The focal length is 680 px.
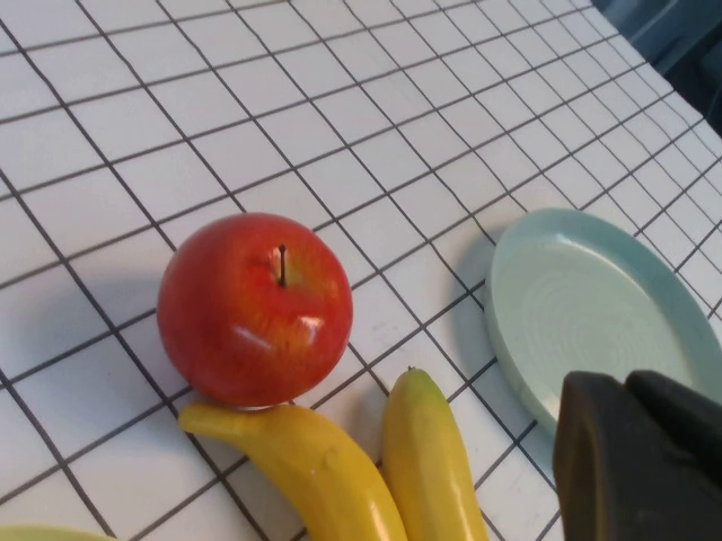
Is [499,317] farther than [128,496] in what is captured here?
Yes

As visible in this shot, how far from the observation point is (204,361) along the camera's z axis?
26.1 cm

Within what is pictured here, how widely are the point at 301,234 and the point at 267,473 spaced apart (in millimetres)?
102

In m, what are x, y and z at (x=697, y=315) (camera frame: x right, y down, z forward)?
(0.235, 0.024, 0.473)

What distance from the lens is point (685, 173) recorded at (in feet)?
1.981

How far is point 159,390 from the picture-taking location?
305 mm

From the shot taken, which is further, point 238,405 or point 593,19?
point 593,19

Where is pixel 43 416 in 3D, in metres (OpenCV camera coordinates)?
(-0.127, 0.056, 0.280)

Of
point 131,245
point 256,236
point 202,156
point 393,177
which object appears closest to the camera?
point 256,236

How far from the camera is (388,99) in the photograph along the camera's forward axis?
48.8 centimetres

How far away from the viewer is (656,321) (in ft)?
1.548

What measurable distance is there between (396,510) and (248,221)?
0.134 metres

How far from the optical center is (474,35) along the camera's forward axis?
0.583 meters

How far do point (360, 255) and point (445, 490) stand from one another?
0.505 ft

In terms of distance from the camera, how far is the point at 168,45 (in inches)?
16.76

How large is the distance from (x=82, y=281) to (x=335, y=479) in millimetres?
149

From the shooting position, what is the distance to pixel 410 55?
1.735 ft

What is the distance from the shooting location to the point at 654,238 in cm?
53.0

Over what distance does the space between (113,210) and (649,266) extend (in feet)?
1.189

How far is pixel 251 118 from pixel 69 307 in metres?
0.174

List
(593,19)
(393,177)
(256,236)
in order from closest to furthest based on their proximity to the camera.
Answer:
(256,236) → (393,177) → (593,19)

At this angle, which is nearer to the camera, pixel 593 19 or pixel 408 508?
pixel 408 508

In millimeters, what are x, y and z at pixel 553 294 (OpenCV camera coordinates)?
(128, 10, 445)
